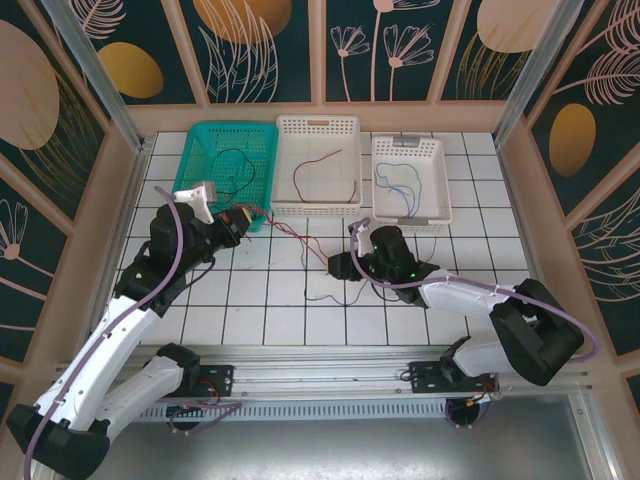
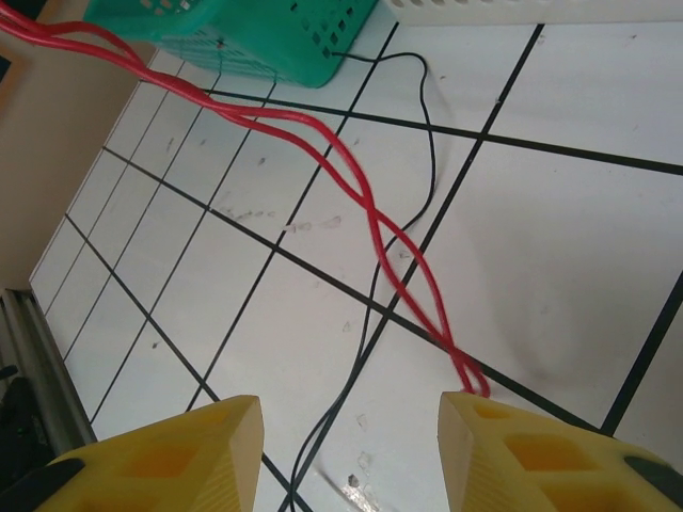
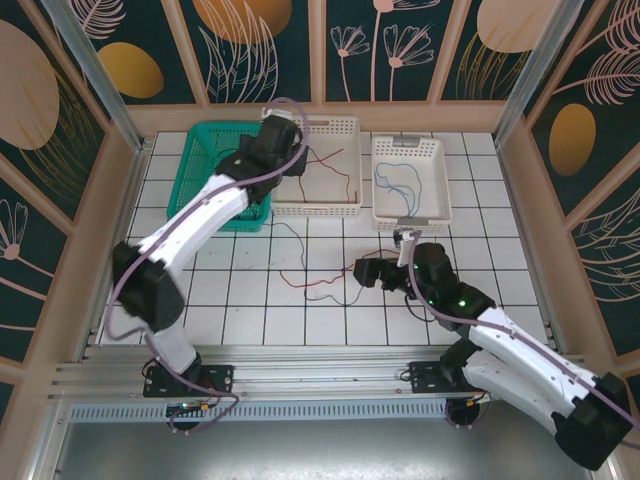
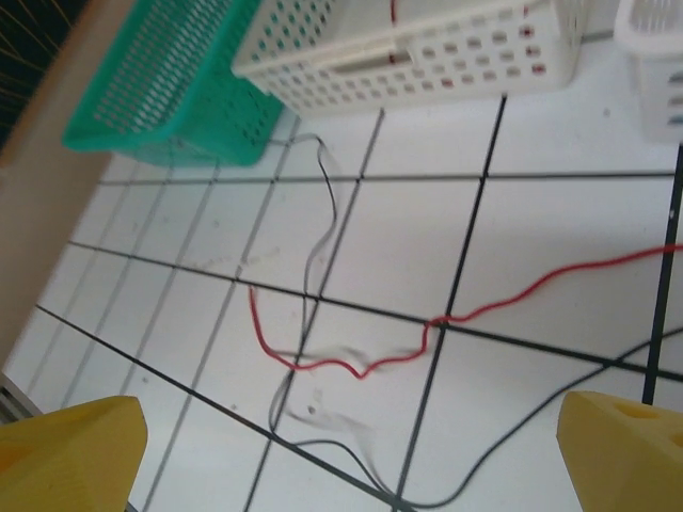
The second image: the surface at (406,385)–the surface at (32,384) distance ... 42 centimeters.
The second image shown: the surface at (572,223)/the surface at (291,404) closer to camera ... The surface at (572,223).
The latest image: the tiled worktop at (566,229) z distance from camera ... 23 centimeters.
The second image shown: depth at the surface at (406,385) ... 19 centimeters.
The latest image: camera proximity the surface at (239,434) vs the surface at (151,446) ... The surface at (239,434).
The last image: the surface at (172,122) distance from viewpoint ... 32 centimeters.
